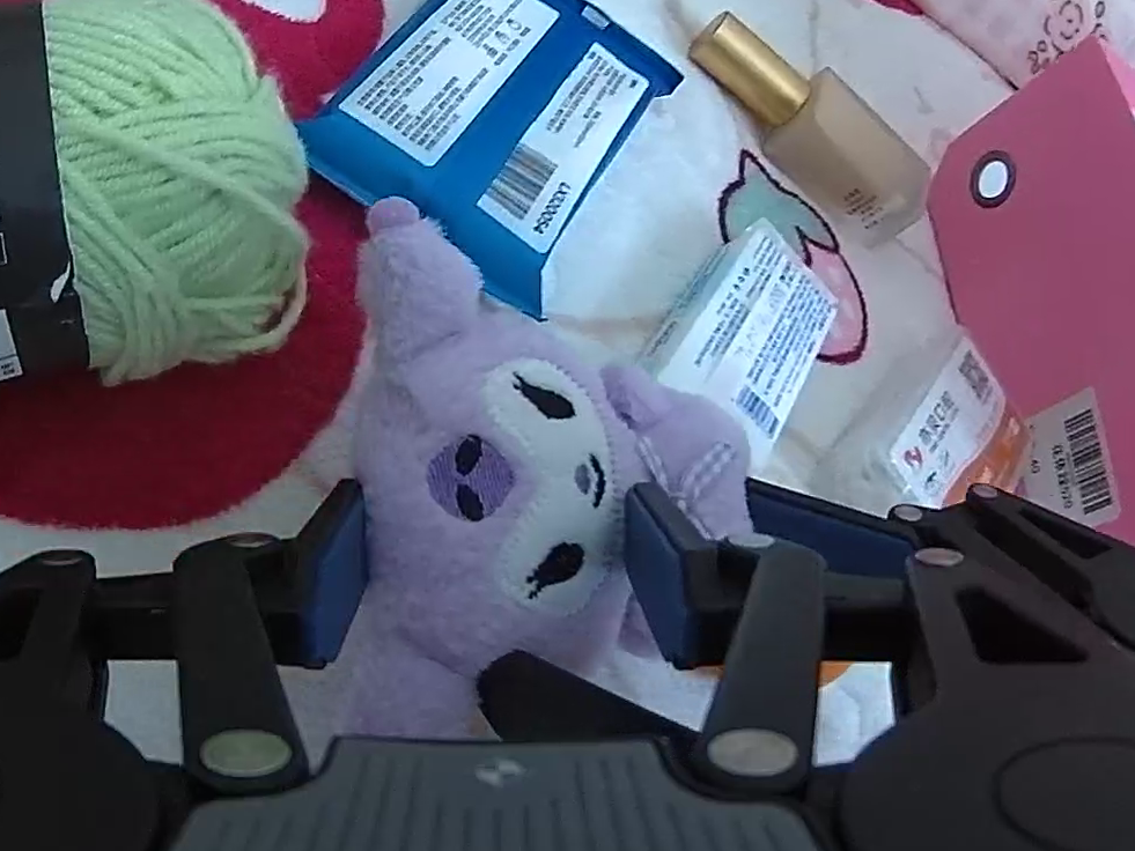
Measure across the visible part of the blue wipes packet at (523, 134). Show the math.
True size ≈ 7.4 cm
Endpoints: (385, 40), (599, 186)
Apparent size = √((599 - 385)² + (186 - 40)²) = 259 px
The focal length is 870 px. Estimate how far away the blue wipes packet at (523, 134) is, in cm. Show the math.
Distance = focal length · true size / apparent size = 870 · 7.4 / 259 = 24.9 cm
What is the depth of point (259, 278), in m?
0.165
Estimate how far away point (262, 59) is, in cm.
23.2
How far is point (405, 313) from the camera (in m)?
0.153
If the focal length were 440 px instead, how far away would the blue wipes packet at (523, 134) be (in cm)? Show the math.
Distance = focal length · true size / apparent size = 440 · 7.4 / 259 = 12.6 cm
